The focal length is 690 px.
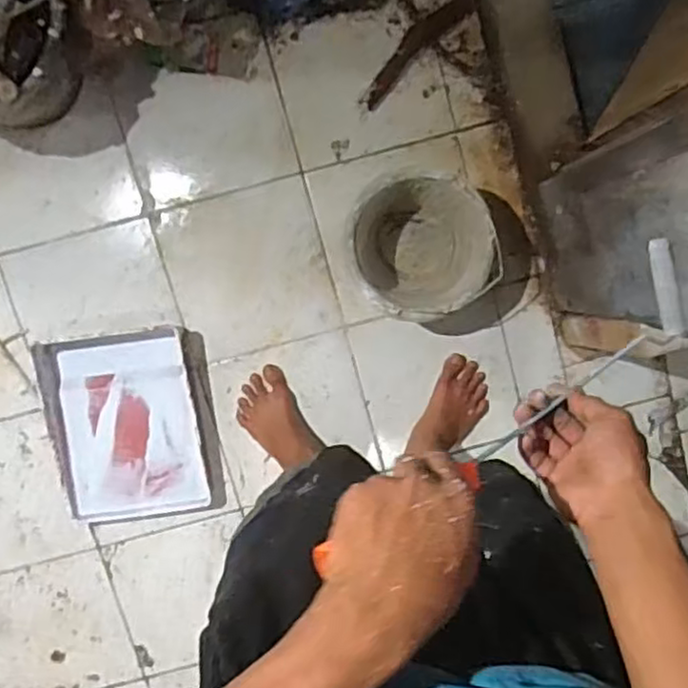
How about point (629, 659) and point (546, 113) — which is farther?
point (546, 113)

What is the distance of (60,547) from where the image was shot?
142.7 centimetres

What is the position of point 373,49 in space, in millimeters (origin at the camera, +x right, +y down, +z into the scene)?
(57, -539, 1320)

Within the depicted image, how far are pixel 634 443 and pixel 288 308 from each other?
919 mm

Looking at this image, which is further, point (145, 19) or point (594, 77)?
point (594, 77)

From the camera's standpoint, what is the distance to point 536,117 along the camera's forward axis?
125.4 centimetres

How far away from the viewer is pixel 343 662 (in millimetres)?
360

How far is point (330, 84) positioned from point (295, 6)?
0.138m

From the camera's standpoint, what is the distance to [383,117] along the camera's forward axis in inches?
52.72

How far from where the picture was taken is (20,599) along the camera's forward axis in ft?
4.736

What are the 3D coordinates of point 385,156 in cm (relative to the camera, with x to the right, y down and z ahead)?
(8.1, -35.2, 133.8)

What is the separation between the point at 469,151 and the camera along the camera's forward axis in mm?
1337

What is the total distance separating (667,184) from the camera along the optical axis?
2.499ft

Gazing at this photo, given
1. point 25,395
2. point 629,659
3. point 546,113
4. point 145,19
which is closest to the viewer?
point 629,659

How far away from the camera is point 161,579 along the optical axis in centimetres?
142.5

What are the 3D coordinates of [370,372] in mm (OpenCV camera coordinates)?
(54, 58, 1380)

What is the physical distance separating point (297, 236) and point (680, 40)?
27.89 inches

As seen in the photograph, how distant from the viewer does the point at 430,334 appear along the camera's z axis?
135.8cm

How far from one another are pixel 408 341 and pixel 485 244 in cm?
25.7

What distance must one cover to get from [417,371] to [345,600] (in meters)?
1.000

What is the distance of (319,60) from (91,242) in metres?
0.548

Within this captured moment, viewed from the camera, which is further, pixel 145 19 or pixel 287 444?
pixel 287 444

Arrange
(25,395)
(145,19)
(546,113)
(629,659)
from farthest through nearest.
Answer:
1. (25,395)
2. (546,113)
3. (145,19)
4. (629,659)
